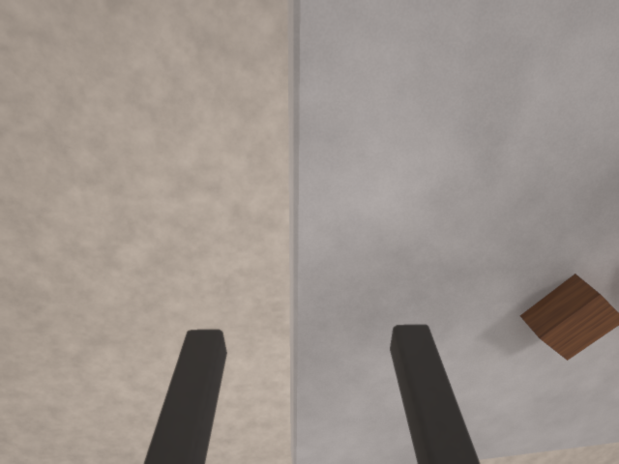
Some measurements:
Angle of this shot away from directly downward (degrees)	31
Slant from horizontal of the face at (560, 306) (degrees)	90
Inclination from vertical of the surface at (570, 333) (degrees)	90
